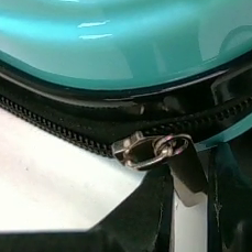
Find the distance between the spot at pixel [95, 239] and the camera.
0.038 m

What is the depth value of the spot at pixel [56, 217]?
0.245 m

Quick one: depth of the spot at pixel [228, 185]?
0.105 m

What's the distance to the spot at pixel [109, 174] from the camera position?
0.237 m

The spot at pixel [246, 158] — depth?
0.168 m

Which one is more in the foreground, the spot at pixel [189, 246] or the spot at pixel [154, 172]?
the spot at pixel [154, 172]

